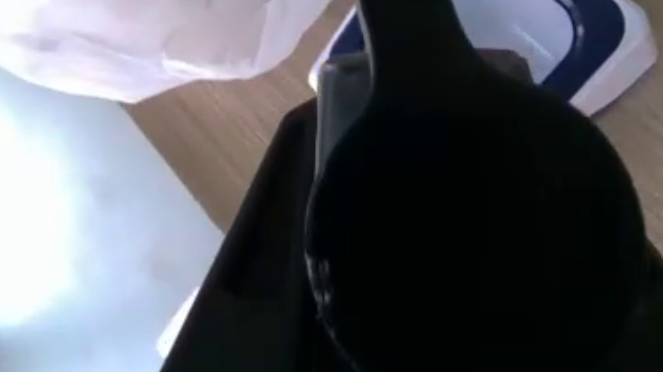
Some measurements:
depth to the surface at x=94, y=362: 141 cm
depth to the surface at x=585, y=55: 18 cm
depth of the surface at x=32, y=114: 152 cm
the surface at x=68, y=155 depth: 146 cm
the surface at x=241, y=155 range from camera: 33 cm
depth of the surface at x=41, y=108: 151 cm
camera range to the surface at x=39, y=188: 150 cm
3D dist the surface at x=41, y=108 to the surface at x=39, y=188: 20 cm
